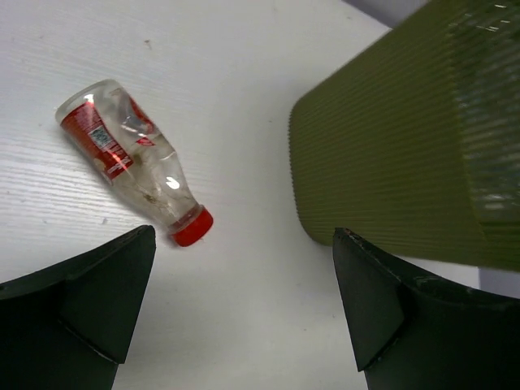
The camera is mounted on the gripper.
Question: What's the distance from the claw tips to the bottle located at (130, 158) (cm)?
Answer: approx 14.4cm

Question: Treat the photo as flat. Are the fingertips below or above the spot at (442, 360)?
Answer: above

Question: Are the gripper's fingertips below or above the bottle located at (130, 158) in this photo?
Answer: below

